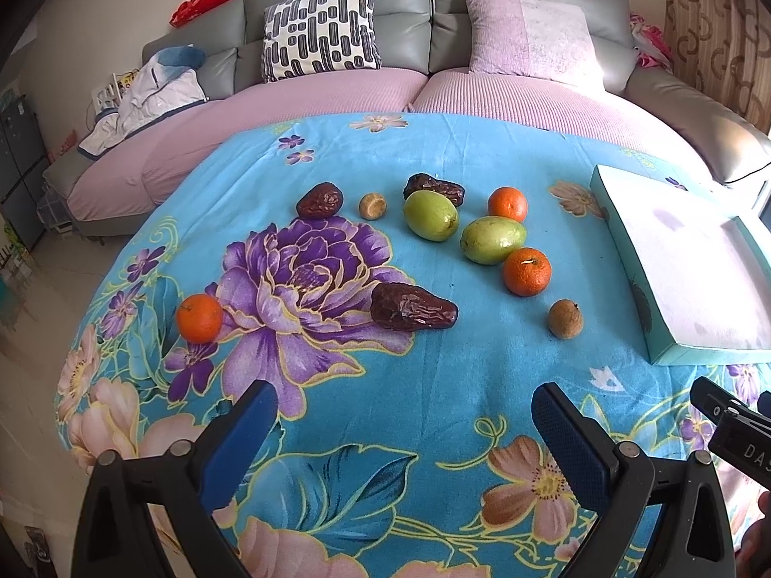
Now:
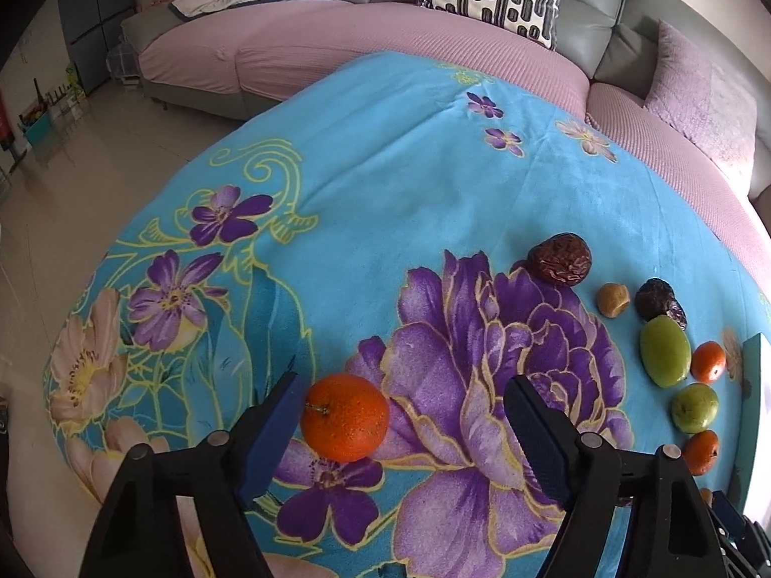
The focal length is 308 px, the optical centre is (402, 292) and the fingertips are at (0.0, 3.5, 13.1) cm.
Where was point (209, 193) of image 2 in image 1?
[134, 257]
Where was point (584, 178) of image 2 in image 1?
[363, 149]
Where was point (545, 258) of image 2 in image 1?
[302, 205]
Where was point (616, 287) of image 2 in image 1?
[366, 197]
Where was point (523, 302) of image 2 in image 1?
[295, 235]
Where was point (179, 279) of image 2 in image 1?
[124, 300]
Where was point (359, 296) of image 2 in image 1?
[205, 267]
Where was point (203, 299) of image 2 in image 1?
[136, 302]
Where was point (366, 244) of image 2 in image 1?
[207, 244]
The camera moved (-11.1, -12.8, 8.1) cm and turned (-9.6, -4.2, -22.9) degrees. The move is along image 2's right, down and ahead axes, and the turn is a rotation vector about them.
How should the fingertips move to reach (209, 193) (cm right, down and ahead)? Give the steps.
In image 1: (134, 257)
Lens distortion: too large to triangulate
Depth by eye ~ 17.2 cm
Right of the camera ~ -13.1 cm
Down from the camera ~ -6.8 cm
Offset = (right, down, depth) - fingertips = (-13.1, -6.8, 17.2) - (0.0, 3.5, 13.1) = (-13.1, -10.3, 4.1) cm
Between the fingers? no
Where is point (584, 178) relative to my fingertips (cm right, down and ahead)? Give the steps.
In image 1: (363, 149)
Lens distortion: too large to triangulate
Depth by eye ~ 24.0 cm
Right of the camera ~ 17.3 cm
Down from the camera ~ -10.8 cm
Offset = (right, down, depth) - fingertips = (17.3, -10.8, 24.0) - (0.0, 3.5, 13.1) = (17.3, -14.3, 10.9) cm
Between the fingers? no
